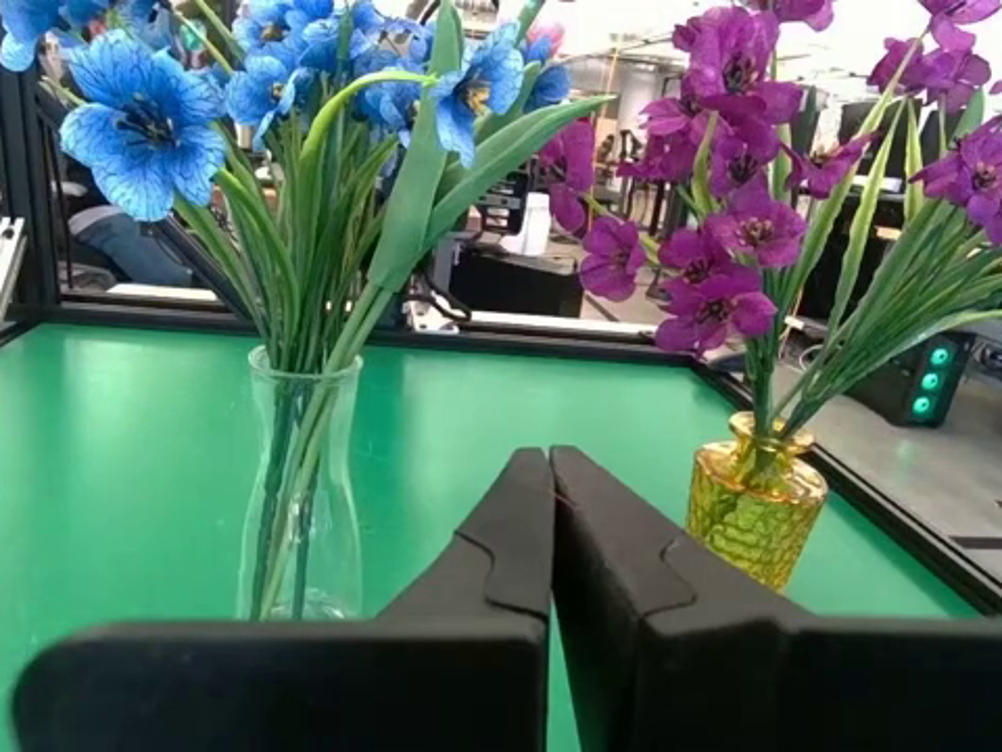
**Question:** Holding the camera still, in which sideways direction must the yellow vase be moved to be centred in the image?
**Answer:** Left

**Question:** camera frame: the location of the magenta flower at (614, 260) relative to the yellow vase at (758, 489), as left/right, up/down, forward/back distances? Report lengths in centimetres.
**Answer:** 10.5cm left, 10.6cm up, 11.9cm back

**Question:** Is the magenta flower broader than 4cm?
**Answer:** No

